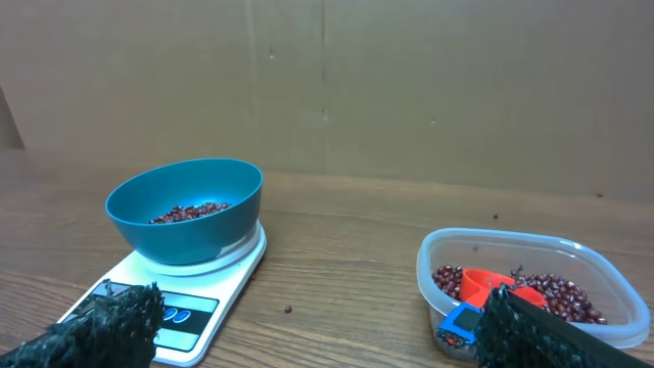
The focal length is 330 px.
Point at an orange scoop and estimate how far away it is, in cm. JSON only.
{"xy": [480, 280], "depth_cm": 30.4}
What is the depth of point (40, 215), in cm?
53.5
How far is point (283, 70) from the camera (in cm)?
60.0
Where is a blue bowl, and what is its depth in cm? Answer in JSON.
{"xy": [187, 183], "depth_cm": 44.7}
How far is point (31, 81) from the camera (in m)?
0.76
